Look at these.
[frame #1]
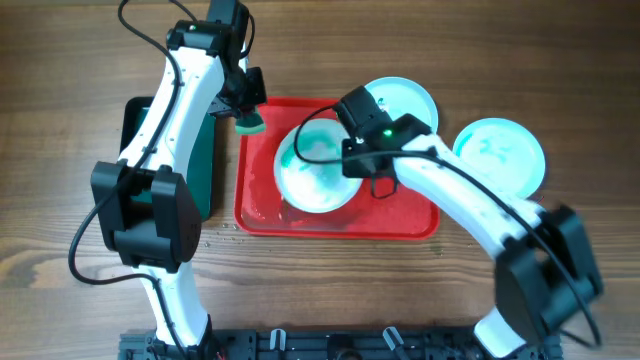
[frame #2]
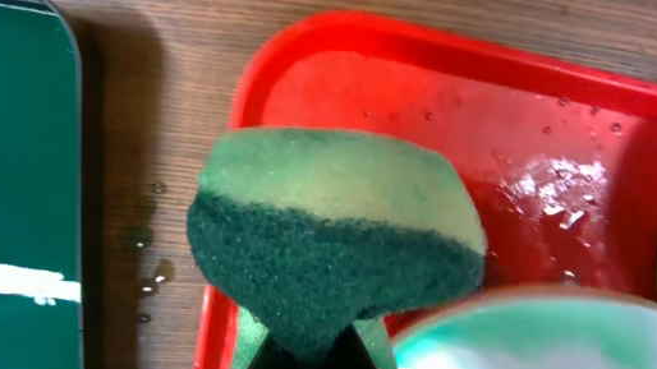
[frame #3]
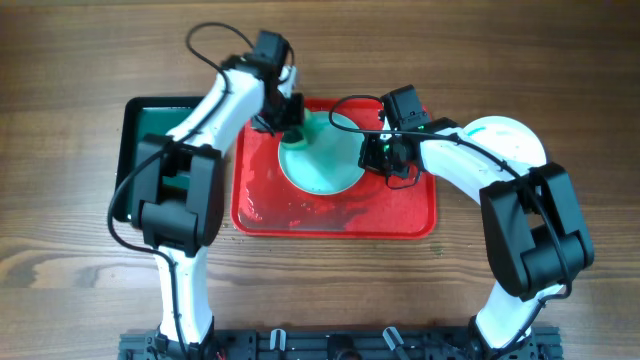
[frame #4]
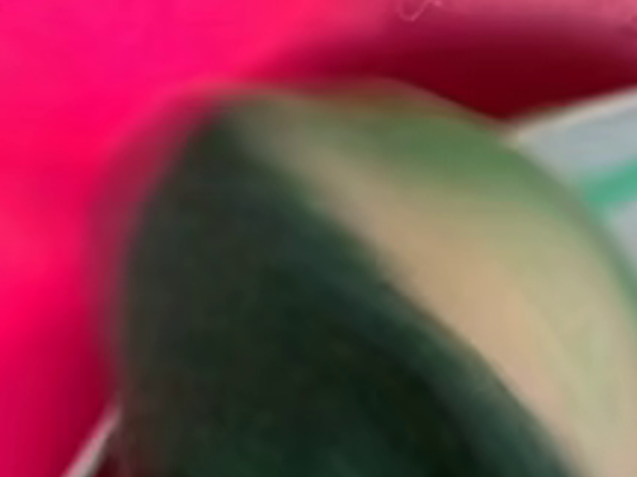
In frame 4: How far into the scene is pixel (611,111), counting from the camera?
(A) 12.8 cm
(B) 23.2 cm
(A)
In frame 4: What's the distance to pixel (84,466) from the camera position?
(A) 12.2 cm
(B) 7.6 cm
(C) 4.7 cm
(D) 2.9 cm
(A)
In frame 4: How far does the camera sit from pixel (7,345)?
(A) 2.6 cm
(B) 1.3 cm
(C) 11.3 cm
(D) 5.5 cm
(C)
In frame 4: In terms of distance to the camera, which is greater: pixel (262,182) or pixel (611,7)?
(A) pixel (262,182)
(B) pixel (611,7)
(B)
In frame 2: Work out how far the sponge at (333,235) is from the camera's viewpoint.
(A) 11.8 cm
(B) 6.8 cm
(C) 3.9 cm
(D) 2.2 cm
(B)
